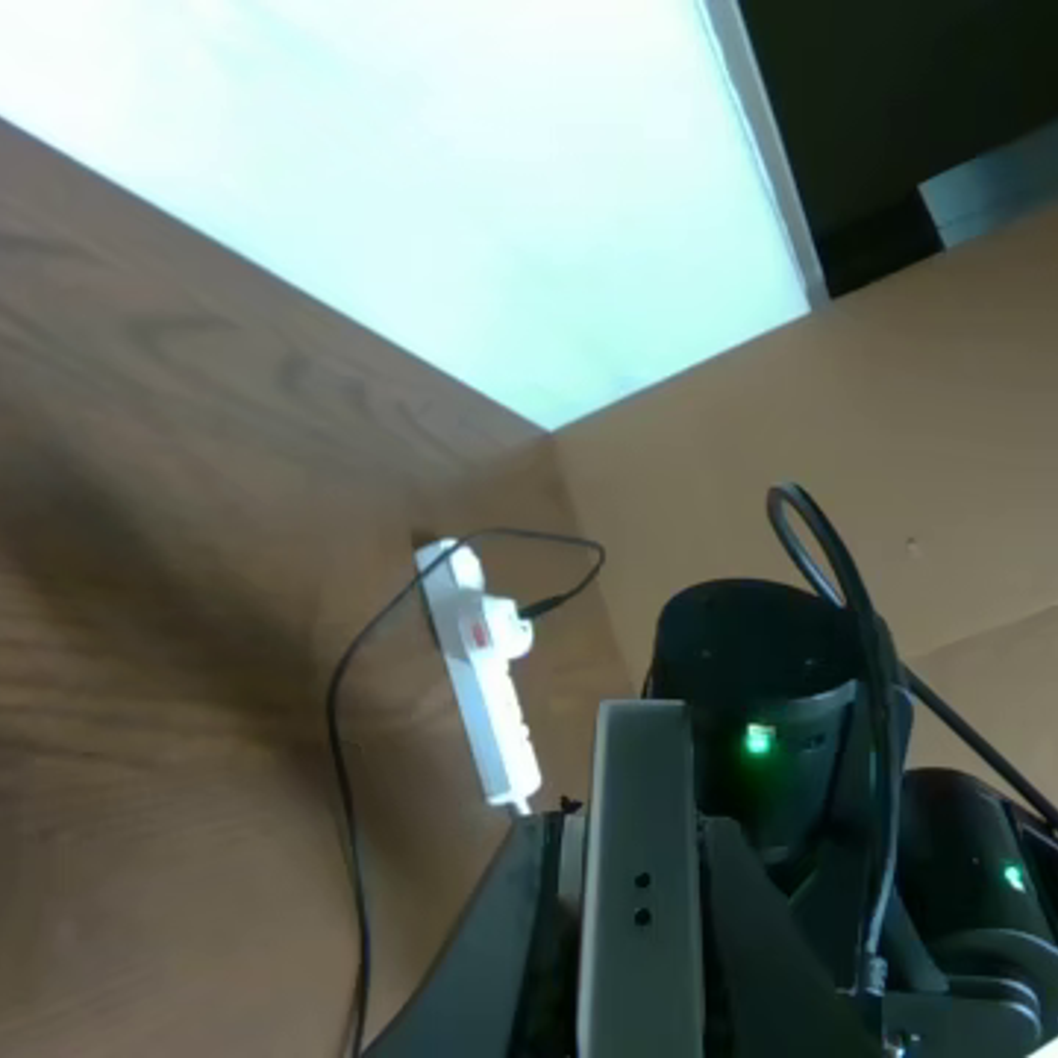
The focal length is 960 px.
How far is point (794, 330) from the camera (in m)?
1.141
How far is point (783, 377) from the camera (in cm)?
113.8
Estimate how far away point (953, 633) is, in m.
1.026
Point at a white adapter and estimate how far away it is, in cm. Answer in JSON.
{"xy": [486, 636], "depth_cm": 72.4}
